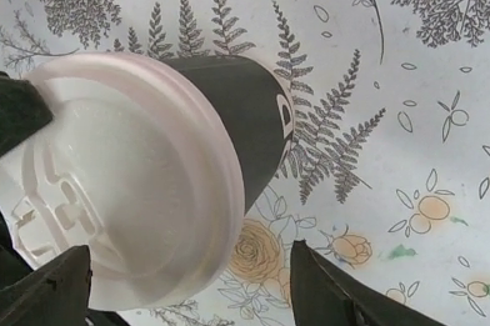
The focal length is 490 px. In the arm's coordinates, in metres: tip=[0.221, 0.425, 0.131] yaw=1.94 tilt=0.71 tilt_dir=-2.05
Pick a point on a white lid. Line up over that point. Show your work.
White lid: at (131, 176)
Spot straight below the gripper: (189, 258)
Offset right in the picture ≈ -0.017 m
Offset up in the picture ≈ 0.025 m
Picture right, in the arm's axes = (cos(yaw), sin(yaw)) = (cos(1.94), sin(1.94)) = (-0.361, 0.933)
Picture up, in the arm's axes = (-sin(yaw), cos(yaw)) = (-0.933, -0.361)
Move = offset right × picture right + offset up × picture up = -0.017 × (-0.361, 0.933) + 0.025 × (-0.933, -0.361) = (-0.017, -0.025) m
Target = tip + move = (0.221, 0.425) + (-0.017, -0.025) = (0.204, 0.400) m
Distance to move = √((-0.017)² + (-0.025)²) = 0.030 m
Lined up before the move (within 0.02 m)? 0.030 ≥ 0.02, so no
